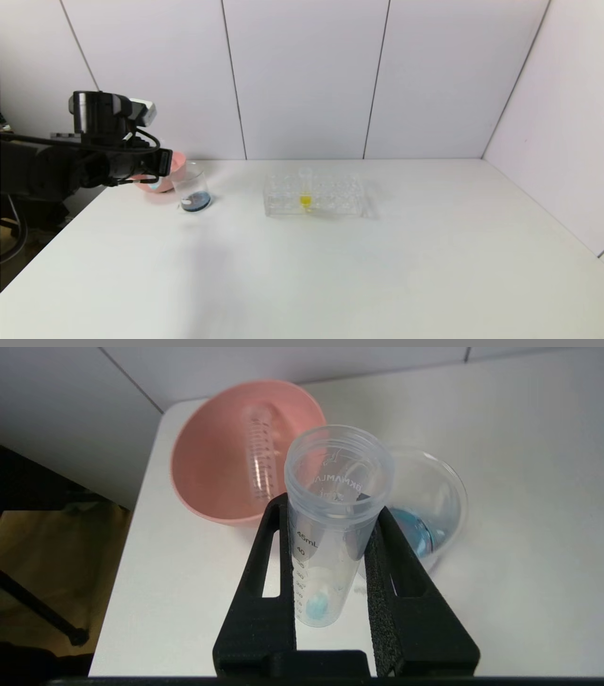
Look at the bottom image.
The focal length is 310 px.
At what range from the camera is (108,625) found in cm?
33.0

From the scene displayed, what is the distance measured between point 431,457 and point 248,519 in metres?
0.19

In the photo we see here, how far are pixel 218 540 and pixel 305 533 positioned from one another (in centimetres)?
24.9

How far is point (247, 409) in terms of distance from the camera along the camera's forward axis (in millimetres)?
303

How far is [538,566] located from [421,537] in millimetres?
94

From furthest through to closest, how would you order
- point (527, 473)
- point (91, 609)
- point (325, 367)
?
point (91, 609) > point (325, 367) > point (527, 473)

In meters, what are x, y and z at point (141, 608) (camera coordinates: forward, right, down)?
(0.327, -0.171, 0.102)

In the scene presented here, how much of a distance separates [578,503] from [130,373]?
491 mm

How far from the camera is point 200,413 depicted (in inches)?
11.83

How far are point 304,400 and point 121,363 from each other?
0.24 m

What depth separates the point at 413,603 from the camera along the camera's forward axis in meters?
0.07

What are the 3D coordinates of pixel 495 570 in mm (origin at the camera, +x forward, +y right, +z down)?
(255, 166, 48)

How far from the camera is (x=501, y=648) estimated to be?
235 millimetres

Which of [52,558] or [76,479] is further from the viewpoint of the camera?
[52,558]

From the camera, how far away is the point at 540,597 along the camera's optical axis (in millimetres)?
240

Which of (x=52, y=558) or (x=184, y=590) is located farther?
(x=52, y=558)

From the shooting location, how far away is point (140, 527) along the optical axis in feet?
1.21

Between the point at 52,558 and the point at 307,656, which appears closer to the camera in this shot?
the point at 307,656

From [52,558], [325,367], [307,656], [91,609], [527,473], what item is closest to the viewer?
[307,656]

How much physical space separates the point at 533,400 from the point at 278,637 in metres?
0.36

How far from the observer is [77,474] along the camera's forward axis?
2.144ft

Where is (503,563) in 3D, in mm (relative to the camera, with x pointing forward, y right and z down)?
(256, 174, 41)

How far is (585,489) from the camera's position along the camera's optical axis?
26.1 cm
